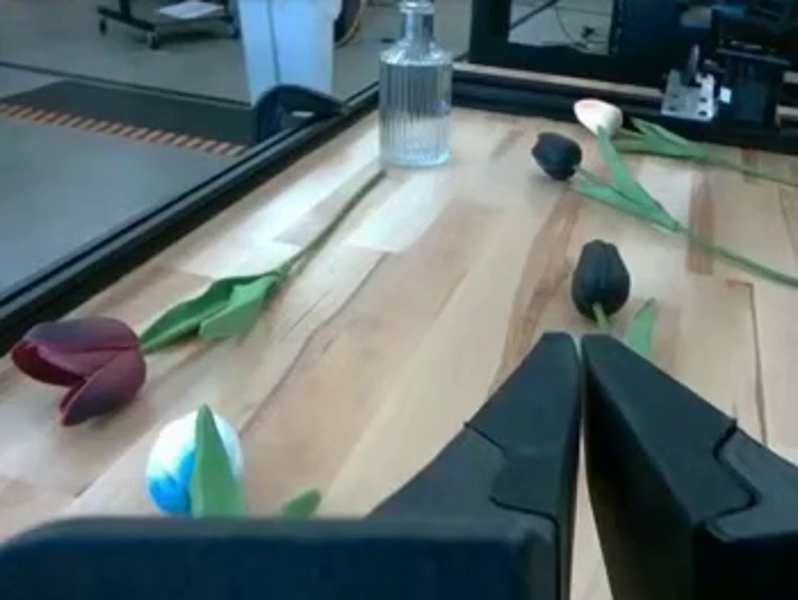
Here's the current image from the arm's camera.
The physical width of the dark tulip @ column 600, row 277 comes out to 1.2 inches.
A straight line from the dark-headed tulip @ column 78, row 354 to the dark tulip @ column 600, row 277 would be 10.1 inches long.
